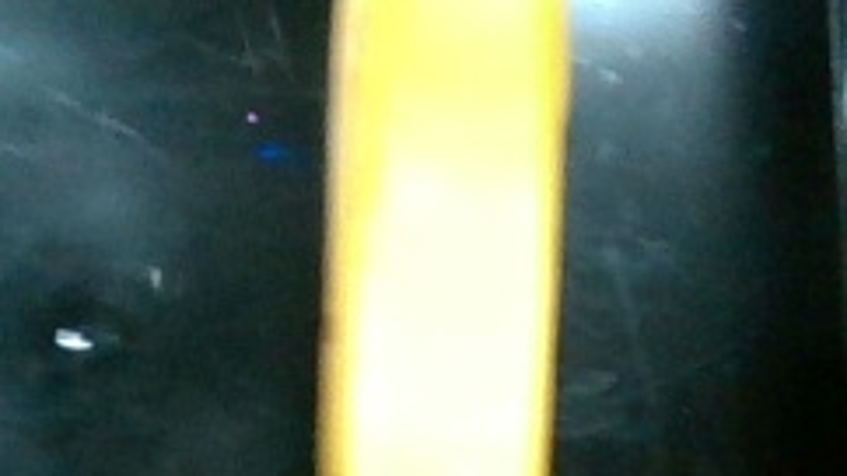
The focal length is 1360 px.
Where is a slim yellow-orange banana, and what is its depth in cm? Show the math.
Pixel: (449, 365)
Edges: (320, 351), (554, 360)
Apparent size = sqrt((554 - 320)^2 + (360 - 351)^2) = 234 px
True size: about 4.0 cm
Distance = focal length * true size / apparent size = 1360 * 4.0 / 234 = 23.2 cm
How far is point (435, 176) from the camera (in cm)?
21.7
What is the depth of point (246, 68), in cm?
25.5
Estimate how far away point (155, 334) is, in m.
0.256
